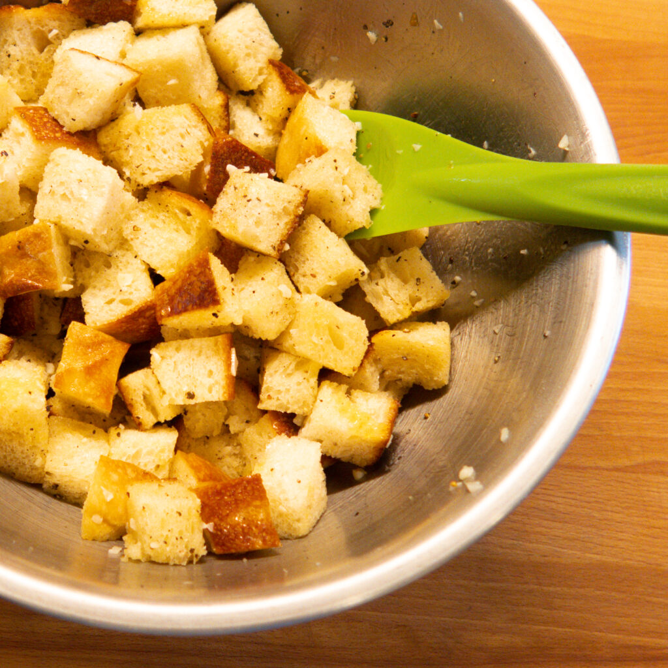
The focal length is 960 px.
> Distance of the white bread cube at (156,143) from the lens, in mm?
304 mm.
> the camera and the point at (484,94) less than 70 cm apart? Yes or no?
Yes.
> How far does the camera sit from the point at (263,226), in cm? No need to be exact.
Roughly 30 cm.
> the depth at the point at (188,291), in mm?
Somewhere near 288 mm.
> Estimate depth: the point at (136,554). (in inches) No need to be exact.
Around 11 in.
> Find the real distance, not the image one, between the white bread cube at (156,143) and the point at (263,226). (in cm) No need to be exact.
roughly 4 cm
